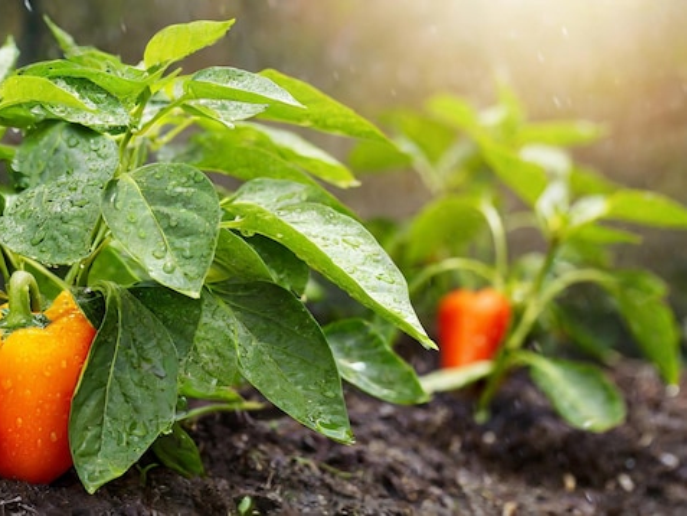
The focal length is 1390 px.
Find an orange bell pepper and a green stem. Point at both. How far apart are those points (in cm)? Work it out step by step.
Orange bell pepper: pixel (9, 388), depth ~ 74.1 cm
Green stem: pixel (519, 332), depth ~ 118.8 cm
Offset across the image ~ 36.3 cm
Depth offset = 118.8 - 74.1 = 44.7 cm
Total distance = sqrt(offset across the image**2 + depth offset**2) = sqrt(36.3**2 + 44.7**2) = 57.6 cm
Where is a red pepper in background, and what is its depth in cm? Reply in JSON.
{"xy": [471, 326], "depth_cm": 121.2}
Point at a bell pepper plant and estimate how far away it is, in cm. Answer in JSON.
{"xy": [537, 278], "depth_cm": 118.4}
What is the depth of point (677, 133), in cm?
154.3
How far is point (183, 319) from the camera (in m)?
0.734
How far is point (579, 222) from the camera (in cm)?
113.7
